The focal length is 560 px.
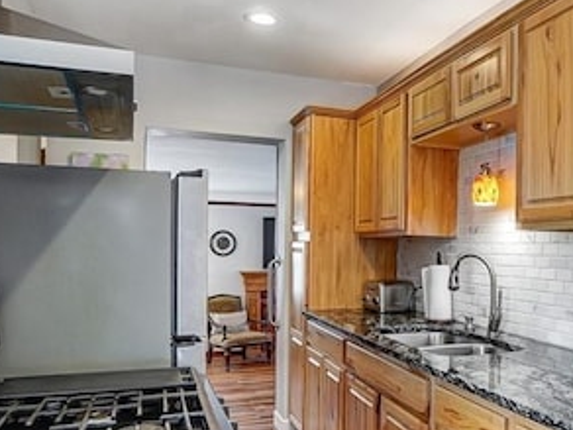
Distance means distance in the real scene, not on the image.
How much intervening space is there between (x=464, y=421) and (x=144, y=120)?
9.83 feet

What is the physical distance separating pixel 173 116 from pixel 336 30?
1.34 meters

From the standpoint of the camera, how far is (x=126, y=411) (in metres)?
1.46

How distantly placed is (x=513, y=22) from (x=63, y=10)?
2.35 m

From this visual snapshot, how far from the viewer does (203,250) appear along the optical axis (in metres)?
2.13

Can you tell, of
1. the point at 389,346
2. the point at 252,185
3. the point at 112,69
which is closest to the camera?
the point at 112,69

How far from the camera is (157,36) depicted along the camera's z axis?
361 cm

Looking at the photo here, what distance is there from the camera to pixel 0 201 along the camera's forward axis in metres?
1.89

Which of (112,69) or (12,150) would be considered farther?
(12,150)

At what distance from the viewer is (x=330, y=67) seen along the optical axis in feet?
13.0

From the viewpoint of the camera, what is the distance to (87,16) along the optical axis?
3.38m

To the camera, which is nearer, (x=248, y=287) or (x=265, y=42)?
(x=265, y=42)

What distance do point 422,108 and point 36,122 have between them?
1.71m

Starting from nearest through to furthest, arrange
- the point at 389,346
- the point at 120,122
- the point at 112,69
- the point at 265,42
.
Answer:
the point at 112,69 < the point at 120,122 < the point at 389,346 < the point at 265,42

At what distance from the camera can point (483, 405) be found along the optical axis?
5.26ft

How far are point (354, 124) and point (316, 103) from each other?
58cm

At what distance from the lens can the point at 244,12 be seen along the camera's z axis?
124 inches

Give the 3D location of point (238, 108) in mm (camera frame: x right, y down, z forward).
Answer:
(-291, -727, 4151)

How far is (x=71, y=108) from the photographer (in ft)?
5.40

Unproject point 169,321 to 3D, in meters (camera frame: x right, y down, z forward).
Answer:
(-0.37, 0.36, 2.01)

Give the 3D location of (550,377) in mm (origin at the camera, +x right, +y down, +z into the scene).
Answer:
(848, 527, 1658)

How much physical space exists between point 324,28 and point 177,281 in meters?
1.82

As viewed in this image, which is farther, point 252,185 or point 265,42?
point 252,185
